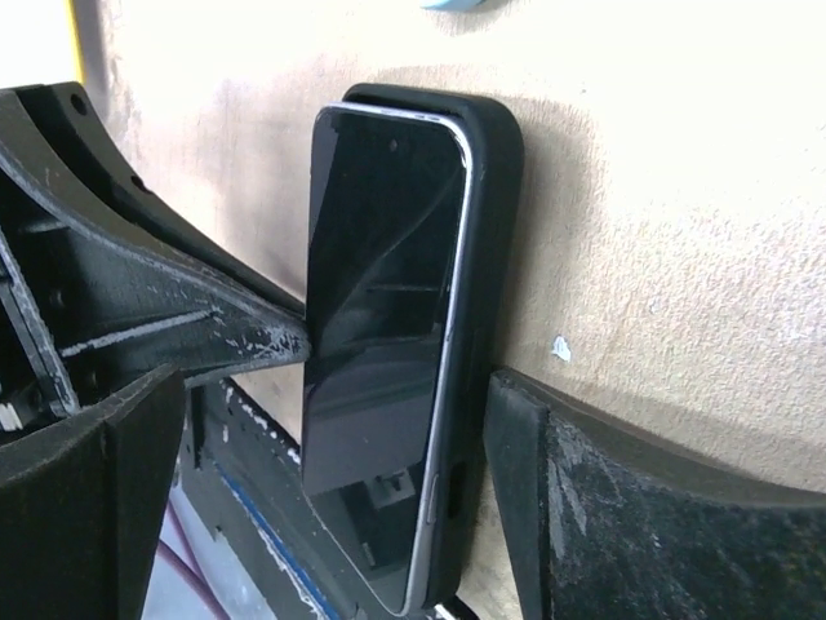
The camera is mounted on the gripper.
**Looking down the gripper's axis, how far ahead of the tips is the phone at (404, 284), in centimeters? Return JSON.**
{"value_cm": 1.6}

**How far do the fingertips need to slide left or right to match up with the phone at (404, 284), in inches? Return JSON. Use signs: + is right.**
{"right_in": 0.7}

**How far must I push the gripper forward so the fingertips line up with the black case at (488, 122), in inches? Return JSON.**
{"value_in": 1.0}

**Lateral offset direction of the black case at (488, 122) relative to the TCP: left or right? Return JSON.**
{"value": "right"}

